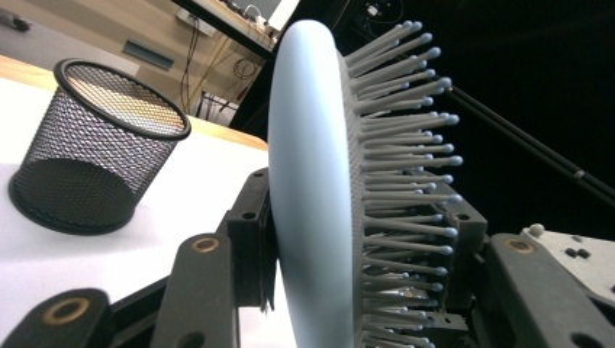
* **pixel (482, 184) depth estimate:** 1.085 m.
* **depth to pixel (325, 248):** 0.069 m.
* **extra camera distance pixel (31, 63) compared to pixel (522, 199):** 0.408 m.
